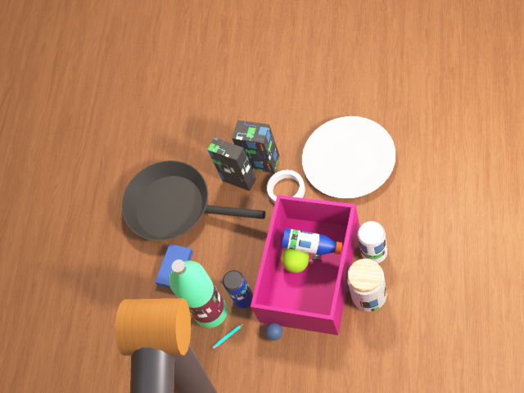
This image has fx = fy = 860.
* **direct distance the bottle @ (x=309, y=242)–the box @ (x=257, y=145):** 30 cm
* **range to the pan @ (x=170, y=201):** 236 cm
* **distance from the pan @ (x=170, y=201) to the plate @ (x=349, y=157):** 50 cm
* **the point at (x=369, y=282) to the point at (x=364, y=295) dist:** 4 cm
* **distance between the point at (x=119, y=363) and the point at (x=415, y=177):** 90 cm
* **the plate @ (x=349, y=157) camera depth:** 232 cm
